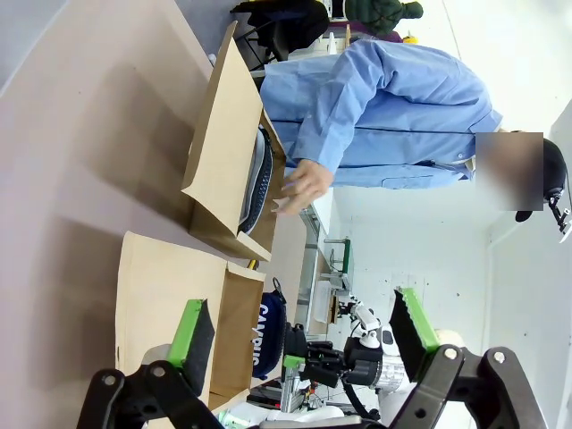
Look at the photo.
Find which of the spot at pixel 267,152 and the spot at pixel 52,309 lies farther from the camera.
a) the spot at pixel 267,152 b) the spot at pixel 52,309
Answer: a)
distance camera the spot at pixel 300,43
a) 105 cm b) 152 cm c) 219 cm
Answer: c)
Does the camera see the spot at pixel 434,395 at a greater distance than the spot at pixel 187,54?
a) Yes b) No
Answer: b)
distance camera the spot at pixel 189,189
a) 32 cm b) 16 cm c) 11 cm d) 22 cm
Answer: a)
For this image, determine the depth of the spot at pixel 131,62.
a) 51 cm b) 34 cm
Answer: b)
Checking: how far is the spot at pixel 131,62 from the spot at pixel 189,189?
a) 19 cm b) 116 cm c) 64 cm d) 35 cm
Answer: a)
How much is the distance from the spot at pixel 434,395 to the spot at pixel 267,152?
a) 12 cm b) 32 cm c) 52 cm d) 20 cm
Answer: c)
